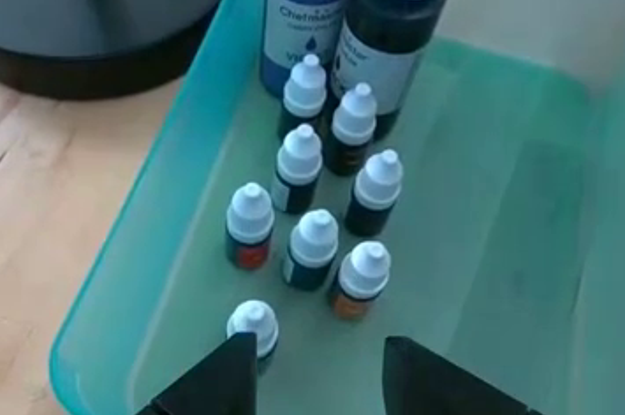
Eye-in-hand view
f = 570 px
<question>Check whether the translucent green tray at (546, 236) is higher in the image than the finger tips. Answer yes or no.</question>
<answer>Yes.</answer>
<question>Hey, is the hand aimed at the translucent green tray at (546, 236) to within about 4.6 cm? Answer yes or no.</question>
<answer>no</answer>
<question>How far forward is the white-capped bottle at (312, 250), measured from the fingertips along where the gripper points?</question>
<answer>Looks like 4.1 in.</answer>
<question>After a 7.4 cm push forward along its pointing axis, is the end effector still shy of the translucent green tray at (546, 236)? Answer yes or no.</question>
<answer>yes</answer>
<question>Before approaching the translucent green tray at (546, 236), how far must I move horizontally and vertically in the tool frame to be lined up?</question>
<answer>Go 4.4 in to the right and 0.8 in down.</answer>
